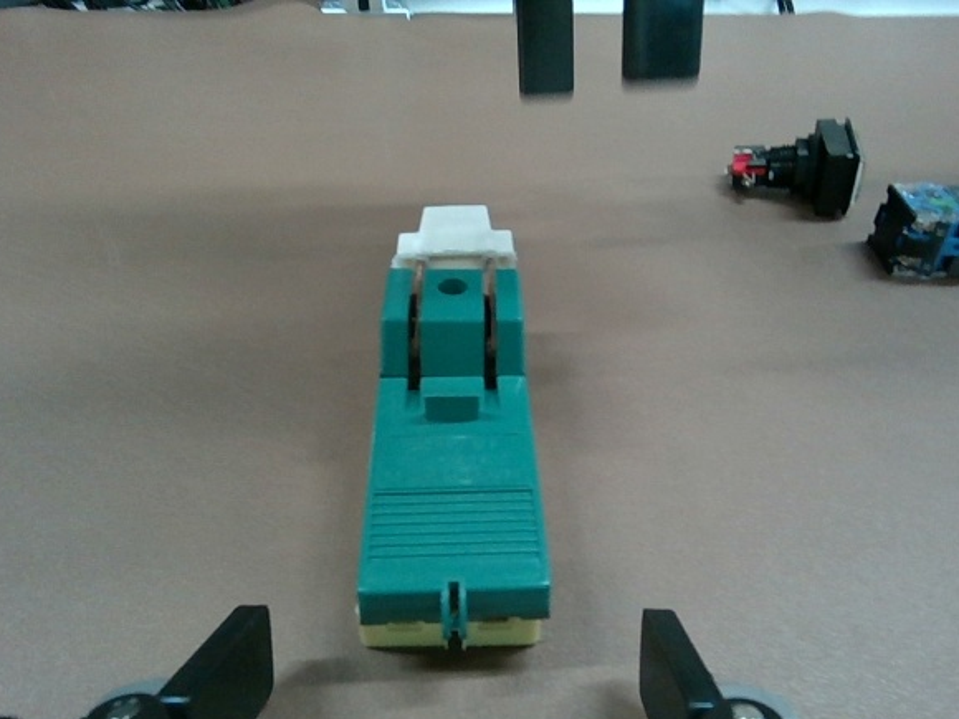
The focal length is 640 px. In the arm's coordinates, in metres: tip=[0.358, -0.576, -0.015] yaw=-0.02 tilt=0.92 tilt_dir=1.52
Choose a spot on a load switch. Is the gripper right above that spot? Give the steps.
Load switch: pixel (453, 478)
Going straight down, the gripper lands at: (456, 646)
Error right in the picture ~ -0.001 m
Error up in the picture ~ 0.026 m
Picture right, in the arm's axes = (cos(yaw), sin(yaw)) = (cos(-0.02), sin(-0.02)) = (1.000, -0.020)
Picture up, in the arm's axes = (-sin(yaw), cos(yaw)) = (0.020, 1.000)
Move = error right * picture right + error up * picture up = -0.001 * (1.000, -0.020) + 0.026 * (0.020, 1.000) = (0.000, 0.026) m
Target = tip + move = (0.358, -0.576) + (0.000, 0.026) = (0.358, -0.550) m
Distance to move = sqrt(0.000**2 + 0.026**2) = 0.026 m
Lined up (within 0.02 m)? 0.026 >= 0.02, so no
